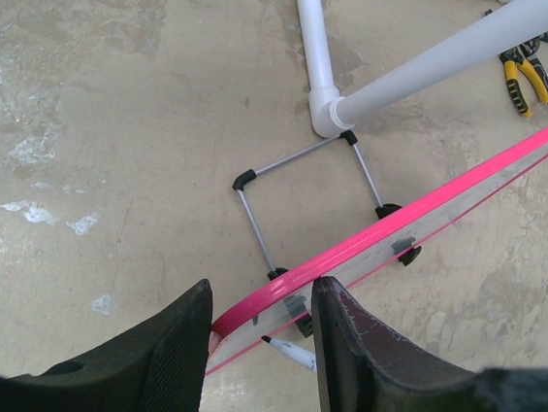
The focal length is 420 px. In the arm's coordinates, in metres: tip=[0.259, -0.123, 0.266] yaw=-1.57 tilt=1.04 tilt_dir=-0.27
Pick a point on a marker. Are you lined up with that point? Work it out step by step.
Marker: at (289, 350)
Spot straight below the gripper: (269, 281)
Offset right in the picture ≈ 0.125 m
Offset up in the picture ≈ -0.074 m
Picture right, in the arm's axes = (cos(yaw), sin(yaw)) = (cos(-1.57), sin(-1.57)) = (0.001, -1.000)
Picture up, in the arm's axes = (-sin(yaw), cos(yaw)) = (1.000, 0.001)
Move = offset right × picture right + offset up × picture up = 0.125 × (0.001, -1.000) + (-0.074) × (1.000, 0.001) = (-0.074, -0.125) m
New position = tip + move = (0.259, -0.123) + (-0.074, -0.125) = (0.185, -0.248) m
Distance to move = √((-0.074)² + (-0.125)²) = 0.145 m
Lined up (within 0.02 m)? 0.145 ≥ 0.02, so no
